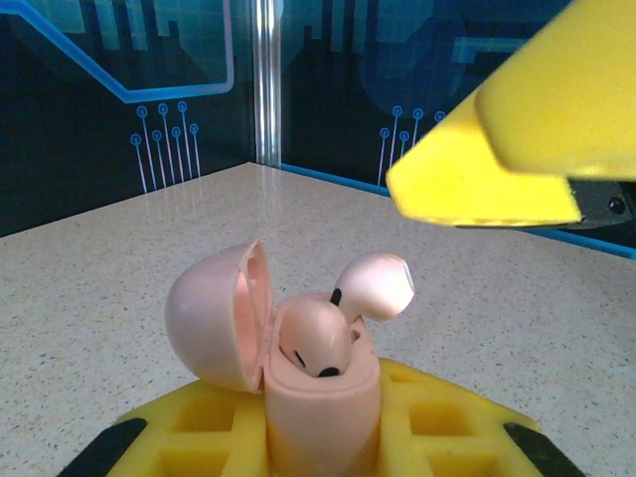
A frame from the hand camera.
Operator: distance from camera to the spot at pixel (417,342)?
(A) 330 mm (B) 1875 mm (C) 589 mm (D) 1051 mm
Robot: (A)
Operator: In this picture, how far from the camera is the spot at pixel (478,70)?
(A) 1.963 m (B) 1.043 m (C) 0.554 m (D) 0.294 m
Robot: (C)
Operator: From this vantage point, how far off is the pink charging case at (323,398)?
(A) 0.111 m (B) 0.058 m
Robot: (B)
